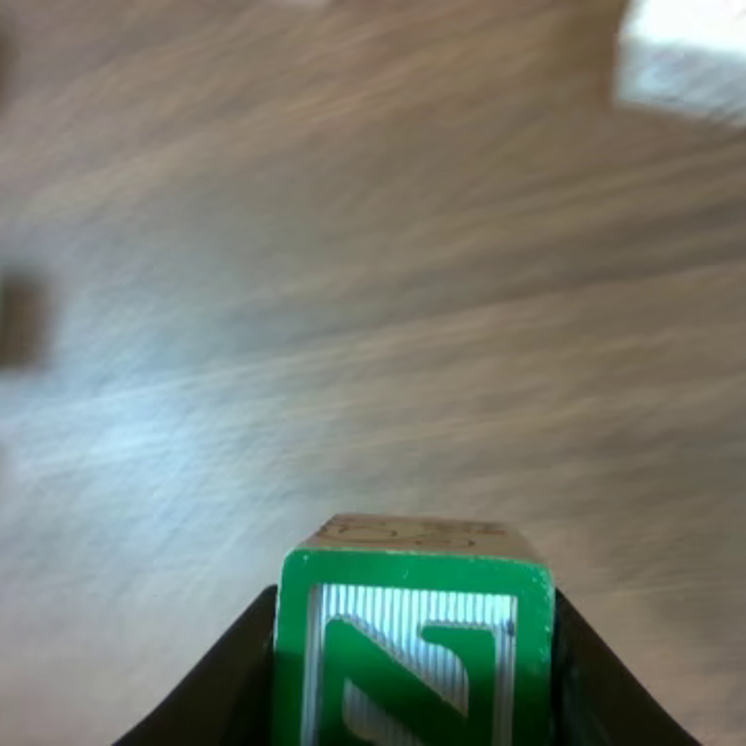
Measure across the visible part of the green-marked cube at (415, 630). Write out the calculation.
Actual size ~ 3.2 cm
Endpoints: (276, 630), (552, 630)
Size in pixels = 552 - 276 = 276 px
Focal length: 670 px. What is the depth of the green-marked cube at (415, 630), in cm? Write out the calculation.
Depth = focal length * actual size / size in pixels = 670 * 3.2 / 276 = 7.8 cm
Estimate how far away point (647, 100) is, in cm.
15.6
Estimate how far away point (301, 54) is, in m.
0.180
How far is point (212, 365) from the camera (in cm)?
18.2
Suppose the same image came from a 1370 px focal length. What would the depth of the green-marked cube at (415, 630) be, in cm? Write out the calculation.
Depth = focal length * actual size / size in pixels = 1370 * 3.2 / 276 = 15.9 cm
